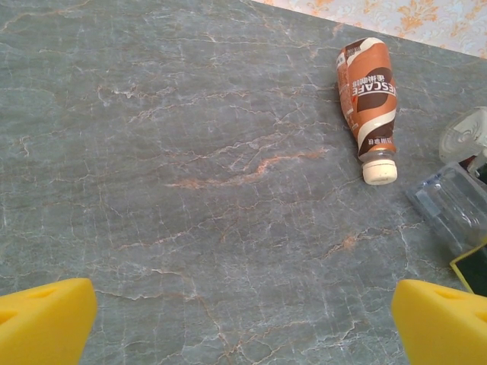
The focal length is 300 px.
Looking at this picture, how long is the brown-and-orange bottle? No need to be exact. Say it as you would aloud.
Seventeen centimetres
